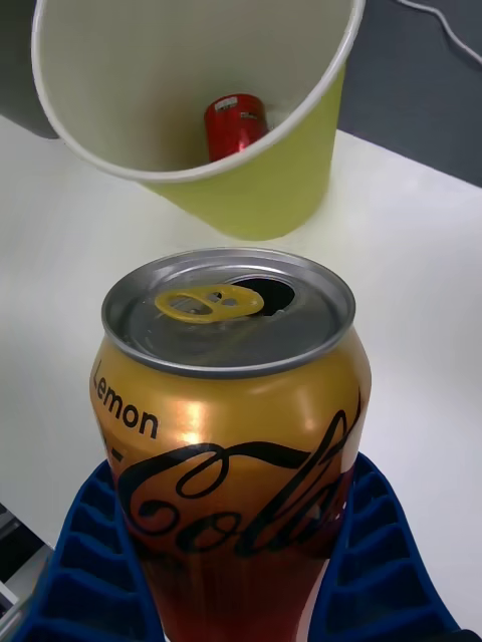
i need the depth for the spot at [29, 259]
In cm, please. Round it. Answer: 53 centimeters
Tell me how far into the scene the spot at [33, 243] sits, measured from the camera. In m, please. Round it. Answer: 0.53 meters
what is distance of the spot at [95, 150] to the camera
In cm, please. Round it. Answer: 27 centimeters
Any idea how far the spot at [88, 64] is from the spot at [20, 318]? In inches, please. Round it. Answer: 14 inches
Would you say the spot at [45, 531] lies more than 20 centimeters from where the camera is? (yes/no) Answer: yes
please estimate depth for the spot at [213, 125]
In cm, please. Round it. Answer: 39 centimeters
